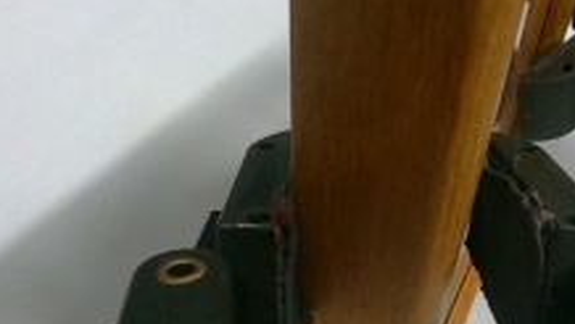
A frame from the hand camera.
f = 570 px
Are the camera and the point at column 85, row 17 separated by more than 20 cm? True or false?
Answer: true
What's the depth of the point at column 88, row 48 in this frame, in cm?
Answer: It's roughly 27.5 cm from the lens.
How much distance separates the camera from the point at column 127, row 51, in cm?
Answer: Looks like 27.9 cm.
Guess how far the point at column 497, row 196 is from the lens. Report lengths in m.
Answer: Maybe 0.086 m.
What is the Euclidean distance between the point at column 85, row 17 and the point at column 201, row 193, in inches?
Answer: I'd say 4.7 in.
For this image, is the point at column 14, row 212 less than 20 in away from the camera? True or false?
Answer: true
